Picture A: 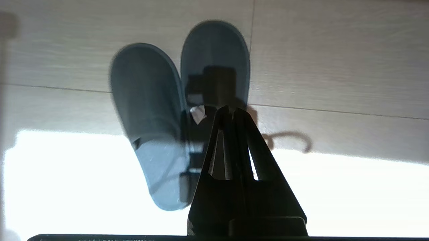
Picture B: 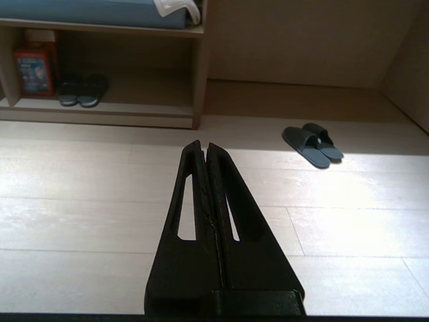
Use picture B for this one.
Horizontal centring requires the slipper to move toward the left.
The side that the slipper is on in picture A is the left.
